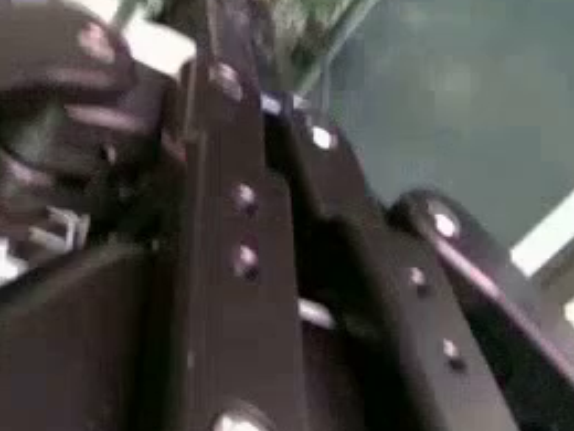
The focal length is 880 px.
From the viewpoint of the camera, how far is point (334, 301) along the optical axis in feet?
0.341

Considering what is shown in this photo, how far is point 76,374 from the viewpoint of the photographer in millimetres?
74

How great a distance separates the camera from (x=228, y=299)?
8.2 centimetres

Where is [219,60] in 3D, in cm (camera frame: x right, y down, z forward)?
(-1.0, -2.3, 13.0)

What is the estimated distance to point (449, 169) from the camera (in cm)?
23.0

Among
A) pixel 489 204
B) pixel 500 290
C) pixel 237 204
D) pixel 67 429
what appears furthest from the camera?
pixel 489 204

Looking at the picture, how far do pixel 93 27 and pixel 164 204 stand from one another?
31 mm

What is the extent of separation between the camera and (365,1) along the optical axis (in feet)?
0.811

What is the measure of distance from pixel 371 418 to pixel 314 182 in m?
0.036

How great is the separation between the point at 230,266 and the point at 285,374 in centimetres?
1.3

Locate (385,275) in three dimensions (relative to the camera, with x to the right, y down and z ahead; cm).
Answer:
(1.0, 0.6, 10.0)

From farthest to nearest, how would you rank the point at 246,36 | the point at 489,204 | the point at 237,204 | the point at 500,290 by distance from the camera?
the point at 489,204 > the point at 246,36 > the point at 500,290 > the point at 237,204

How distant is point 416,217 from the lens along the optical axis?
0.404ft

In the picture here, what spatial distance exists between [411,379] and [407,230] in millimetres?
38

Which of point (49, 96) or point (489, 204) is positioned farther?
point (489, 204)

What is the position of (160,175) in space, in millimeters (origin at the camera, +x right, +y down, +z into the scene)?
(-16, -5, 107)

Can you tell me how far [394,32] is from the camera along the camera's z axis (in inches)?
9.91

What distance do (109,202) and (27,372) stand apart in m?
0.051

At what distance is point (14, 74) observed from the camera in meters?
0.097

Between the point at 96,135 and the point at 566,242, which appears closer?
the point at 96,135

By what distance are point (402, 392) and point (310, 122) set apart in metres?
0.054

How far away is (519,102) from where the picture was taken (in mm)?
216
